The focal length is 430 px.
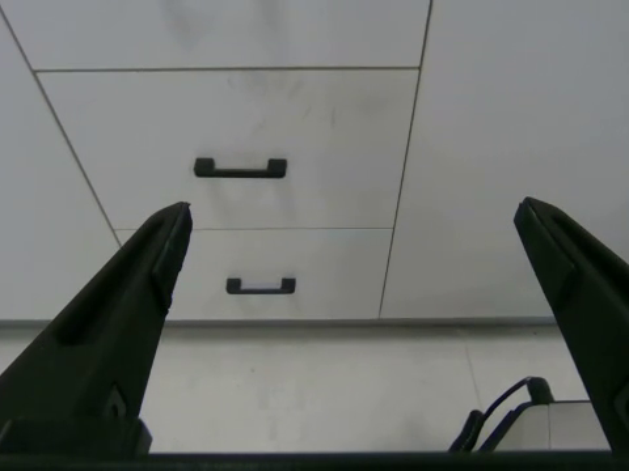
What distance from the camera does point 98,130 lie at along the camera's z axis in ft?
1.548

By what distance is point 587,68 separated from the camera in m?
0.414

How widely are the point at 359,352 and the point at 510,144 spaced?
0.465 metres

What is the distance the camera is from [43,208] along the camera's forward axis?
21.77 inches

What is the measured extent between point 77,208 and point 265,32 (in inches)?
13.12

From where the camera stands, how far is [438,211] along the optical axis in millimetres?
547

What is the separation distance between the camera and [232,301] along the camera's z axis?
2.237 feet

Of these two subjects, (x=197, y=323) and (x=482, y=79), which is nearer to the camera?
(x=482, y=79)

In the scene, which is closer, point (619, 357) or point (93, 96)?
point (619, 357)

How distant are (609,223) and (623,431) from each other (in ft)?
1.951

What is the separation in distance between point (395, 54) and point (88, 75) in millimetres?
297

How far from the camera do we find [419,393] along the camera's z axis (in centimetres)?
74.1

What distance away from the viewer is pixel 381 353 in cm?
78.7

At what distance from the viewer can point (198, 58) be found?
413mm

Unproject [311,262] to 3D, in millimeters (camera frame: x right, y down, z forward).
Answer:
(-4, 39, 617)

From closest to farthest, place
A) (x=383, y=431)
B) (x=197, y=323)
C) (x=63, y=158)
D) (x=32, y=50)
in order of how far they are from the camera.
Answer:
(x=32, y=50)
(x=63, y=158)
(x=383, y=431)
(x=197, y=323)

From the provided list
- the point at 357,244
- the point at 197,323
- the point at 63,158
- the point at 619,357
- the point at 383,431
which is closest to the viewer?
the point at 619,357

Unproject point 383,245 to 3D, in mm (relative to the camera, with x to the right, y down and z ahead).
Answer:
(95, 14, 591)

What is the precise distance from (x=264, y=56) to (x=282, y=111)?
5.8cm

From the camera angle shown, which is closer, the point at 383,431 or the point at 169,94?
the point at 169,94

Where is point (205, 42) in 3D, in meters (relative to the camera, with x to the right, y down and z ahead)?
(-0.100, -0.178, 0.403)

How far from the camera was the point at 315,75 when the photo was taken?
1.382 feet

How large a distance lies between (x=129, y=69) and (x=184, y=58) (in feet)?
0.191
